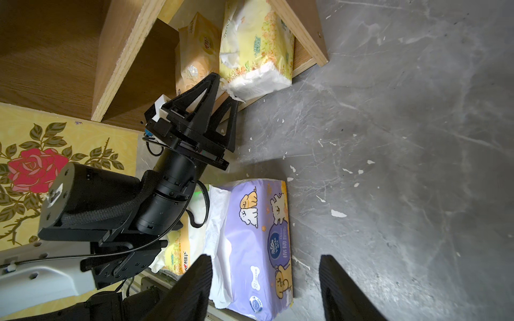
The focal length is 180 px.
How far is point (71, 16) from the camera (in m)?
0.278
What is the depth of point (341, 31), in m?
0.215
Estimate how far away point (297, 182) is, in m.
0.233
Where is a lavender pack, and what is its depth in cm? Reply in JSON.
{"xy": [258, 236], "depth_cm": 18.6}
